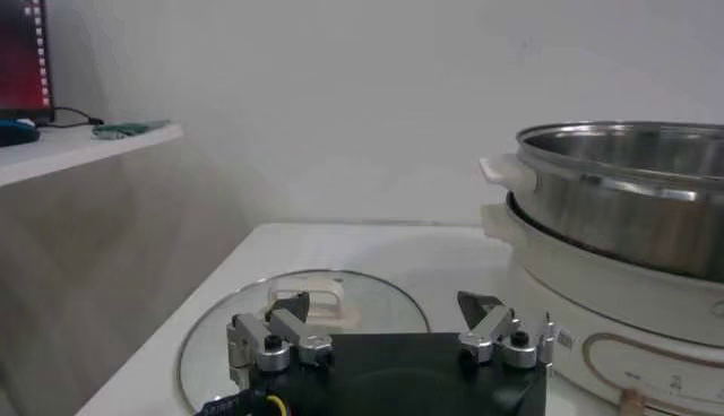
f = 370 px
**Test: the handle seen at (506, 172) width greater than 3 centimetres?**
Yes.

